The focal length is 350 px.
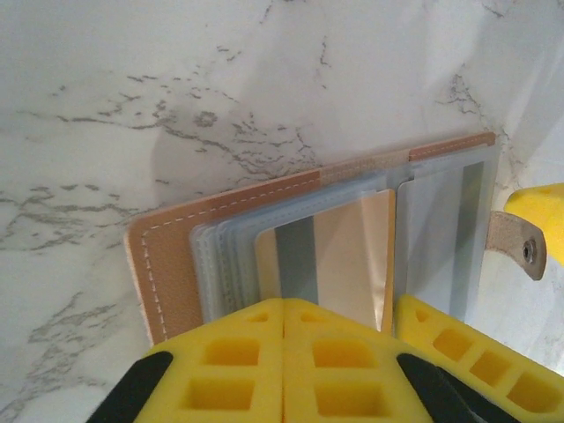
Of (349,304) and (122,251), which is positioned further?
(349,304)

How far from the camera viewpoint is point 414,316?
125 mm

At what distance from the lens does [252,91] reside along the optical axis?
3.59 inches

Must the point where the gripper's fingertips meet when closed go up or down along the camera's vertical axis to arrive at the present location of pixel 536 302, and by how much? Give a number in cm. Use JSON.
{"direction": "down", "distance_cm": 4.3}

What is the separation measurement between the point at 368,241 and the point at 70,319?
89 millimetres

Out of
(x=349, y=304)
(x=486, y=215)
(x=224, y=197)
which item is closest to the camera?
(x=224, y=197)

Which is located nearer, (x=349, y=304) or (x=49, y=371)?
(x=49, y=371)

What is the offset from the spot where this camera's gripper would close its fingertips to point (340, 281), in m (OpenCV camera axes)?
(0.018, -0.007, 0.017)

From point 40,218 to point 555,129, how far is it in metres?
0.26

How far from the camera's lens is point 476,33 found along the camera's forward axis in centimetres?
14.1

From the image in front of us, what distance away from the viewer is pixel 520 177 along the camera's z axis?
19.7 cm

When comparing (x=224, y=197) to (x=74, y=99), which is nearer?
(x=74, y=99)

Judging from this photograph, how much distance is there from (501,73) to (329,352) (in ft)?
0.52

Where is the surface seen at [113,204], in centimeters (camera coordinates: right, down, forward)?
(-3.8, -0.1, 7.8)

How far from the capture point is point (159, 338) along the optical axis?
0.286 ft

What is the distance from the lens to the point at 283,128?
0.10 metres

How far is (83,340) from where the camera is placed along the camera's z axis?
0.266ft

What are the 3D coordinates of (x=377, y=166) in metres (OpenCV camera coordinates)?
(0.035, -0.016, 0.123)

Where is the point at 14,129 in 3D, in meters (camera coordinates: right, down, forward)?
(-0.051, -0.015, 0.065)

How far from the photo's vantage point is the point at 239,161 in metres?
0.09

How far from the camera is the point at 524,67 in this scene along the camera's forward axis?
0.561 feet

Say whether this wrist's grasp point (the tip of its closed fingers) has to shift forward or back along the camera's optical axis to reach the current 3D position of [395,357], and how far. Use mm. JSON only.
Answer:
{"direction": "back", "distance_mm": 32}

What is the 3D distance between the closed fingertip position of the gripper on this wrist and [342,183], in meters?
0.05

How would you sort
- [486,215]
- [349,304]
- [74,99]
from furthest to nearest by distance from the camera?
[486,215] > [349,304] > [74,99]
